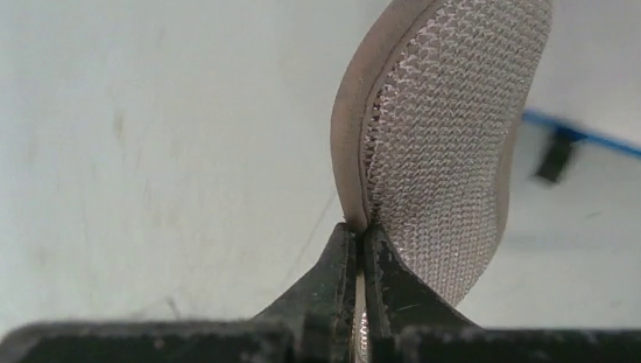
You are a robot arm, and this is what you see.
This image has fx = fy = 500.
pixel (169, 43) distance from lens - 14 inches
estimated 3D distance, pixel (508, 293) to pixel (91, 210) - 12 inches
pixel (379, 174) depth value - 5 inches
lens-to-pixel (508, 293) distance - 10 inches
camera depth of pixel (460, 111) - 5 inches
